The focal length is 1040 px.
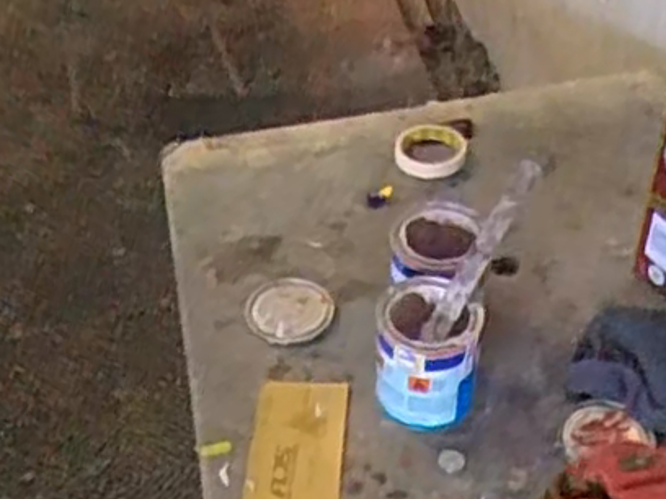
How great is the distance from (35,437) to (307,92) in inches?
49.92

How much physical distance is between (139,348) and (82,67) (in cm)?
98.4

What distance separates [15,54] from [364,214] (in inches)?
67.53

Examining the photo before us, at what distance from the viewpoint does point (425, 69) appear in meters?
2.780

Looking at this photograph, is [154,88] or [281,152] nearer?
[281,152]

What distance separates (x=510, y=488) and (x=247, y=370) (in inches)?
12.24

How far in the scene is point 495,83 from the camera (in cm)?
274.9

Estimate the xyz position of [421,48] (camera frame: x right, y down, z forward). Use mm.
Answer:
(234, -529, 2744)

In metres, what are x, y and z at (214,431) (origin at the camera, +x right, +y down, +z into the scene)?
(-0.128, 0.197, 1.124)

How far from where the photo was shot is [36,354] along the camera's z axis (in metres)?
2.011

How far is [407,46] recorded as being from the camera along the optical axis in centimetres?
270.3

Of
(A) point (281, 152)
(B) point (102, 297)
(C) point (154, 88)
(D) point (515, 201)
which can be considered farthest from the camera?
(C) point (154, 88)

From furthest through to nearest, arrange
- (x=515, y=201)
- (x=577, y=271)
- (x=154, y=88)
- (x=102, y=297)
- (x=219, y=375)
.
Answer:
(x=154, y=88) > (x=102, y=297) > (x=577, y=271) > (x=219, y=375) > (x=515, y=201)

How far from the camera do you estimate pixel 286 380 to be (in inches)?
43.75

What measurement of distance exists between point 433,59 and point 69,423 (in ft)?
4.626

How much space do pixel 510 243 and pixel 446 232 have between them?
0.529ft

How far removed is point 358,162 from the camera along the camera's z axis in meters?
1.365

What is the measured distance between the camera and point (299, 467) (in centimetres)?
102.3

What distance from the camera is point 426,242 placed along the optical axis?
3.766 ft

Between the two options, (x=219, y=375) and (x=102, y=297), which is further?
(x=102, y=297)

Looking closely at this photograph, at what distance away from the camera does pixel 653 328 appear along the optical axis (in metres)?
1.157

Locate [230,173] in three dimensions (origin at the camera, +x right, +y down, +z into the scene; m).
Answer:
(-0.132, -0.098, 1.353)

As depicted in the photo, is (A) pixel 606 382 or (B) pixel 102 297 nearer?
(A) pixel 606 382
